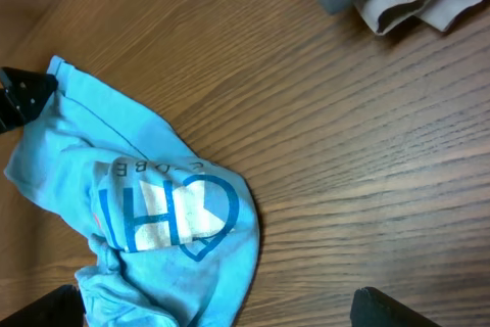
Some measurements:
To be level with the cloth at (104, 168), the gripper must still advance 19.1 cm.
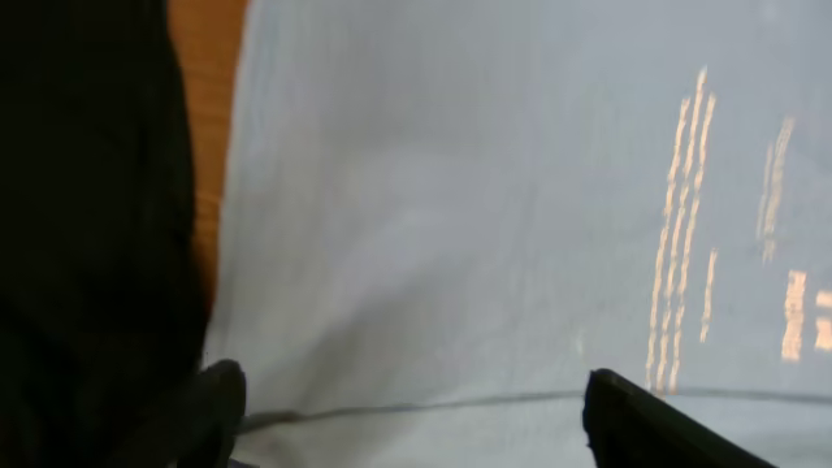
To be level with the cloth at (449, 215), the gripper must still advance 14.2 cm.
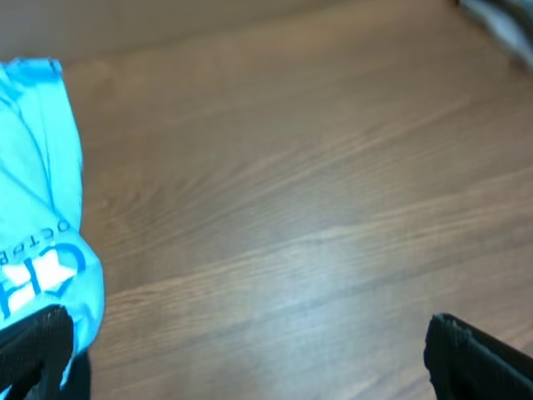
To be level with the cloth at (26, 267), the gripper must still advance 25.6 cm.
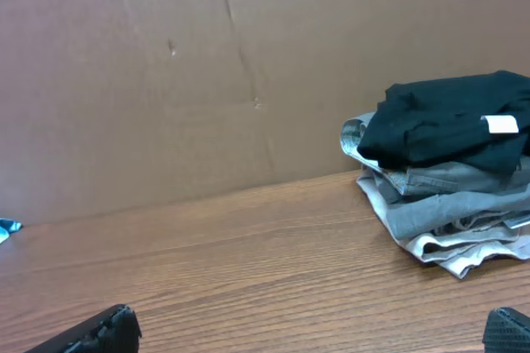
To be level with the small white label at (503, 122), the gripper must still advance 28.1 cm.
